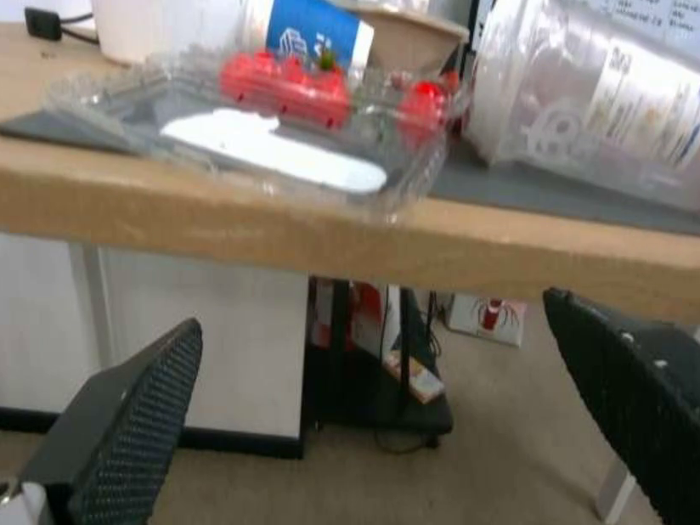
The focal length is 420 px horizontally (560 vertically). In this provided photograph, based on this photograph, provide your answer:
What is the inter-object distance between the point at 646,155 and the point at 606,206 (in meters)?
0.03

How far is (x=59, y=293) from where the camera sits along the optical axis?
34.78 inches

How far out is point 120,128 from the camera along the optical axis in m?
0.19

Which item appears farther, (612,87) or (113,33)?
(113,33)

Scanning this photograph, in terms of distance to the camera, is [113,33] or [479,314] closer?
[113,33]

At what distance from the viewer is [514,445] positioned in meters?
1.21

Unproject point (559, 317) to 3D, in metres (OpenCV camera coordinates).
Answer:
(0.056, 0.011, 0.111)

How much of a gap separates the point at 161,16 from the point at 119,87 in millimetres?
185

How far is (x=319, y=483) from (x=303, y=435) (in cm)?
10.7

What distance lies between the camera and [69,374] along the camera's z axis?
3.122 ft

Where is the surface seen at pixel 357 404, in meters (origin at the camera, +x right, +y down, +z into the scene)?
(0.022, 0.293, 1.123)

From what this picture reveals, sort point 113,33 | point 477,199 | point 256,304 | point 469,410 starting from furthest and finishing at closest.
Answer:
point 469,410
point 256,304
point 113,33
point 477,199

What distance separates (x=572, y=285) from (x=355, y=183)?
0.10m

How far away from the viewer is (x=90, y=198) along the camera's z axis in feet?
0.54

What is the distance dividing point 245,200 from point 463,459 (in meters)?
1.11

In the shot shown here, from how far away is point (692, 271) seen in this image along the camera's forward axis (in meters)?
0.18

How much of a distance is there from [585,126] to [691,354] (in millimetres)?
176

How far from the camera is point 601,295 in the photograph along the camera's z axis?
18.3cm

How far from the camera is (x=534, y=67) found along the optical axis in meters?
0.23

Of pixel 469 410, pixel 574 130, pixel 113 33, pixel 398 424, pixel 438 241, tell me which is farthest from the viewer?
pixel 469 410

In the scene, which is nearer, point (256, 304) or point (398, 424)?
point (256, 304)

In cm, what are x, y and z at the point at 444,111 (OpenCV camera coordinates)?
(5.7, -6.7, 25.1)

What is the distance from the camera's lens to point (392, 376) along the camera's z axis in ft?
4.05
